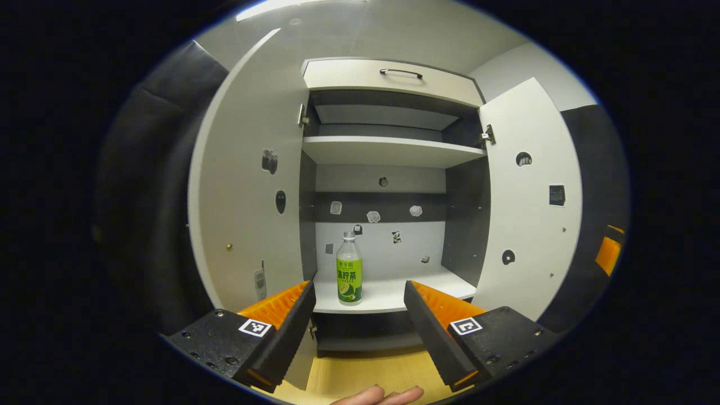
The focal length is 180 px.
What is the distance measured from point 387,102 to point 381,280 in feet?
2.033

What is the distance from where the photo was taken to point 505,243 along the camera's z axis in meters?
0.298

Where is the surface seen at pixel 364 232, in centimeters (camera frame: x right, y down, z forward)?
(1.7, 10.1, 60.2)

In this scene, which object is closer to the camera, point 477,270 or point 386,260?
point 477,270

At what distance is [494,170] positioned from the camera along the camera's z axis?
13.63 inches

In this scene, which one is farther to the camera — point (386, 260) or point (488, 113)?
point (386, 260)

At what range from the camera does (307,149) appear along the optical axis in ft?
1.412

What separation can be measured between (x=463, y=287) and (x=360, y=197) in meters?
0.470

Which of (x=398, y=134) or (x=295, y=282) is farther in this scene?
(x=398, y=134)

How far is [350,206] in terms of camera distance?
603 mm

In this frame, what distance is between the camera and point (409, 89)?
34.3 cm

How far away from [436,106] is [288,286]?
60.8 cm

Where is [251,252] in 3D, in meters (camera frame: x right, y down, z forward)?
(-0.120, 0.059, 0.168)

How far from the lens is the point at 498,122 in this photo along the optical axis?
0.980 feet

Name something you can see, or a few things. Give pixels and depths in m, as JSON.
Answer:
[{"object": "white two-door cabinet", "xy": [393, 85], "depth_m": 0.341}, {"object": "green label", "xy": [349, 269], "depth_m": 0.367}]

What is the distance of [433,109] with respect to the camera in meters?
0.431

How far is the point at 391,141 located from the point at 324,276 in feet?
1.673

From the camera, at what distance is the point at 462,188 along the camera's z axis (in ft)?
1.669
